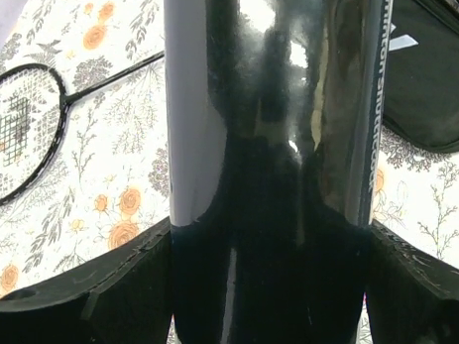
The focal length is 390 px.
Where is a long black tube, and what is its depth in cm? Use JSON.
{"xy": [279, 20], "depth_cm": 8.9}
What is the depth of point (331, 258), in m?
0.105
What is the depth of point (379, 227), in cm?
13.2
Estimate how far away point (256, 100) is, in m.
0.093
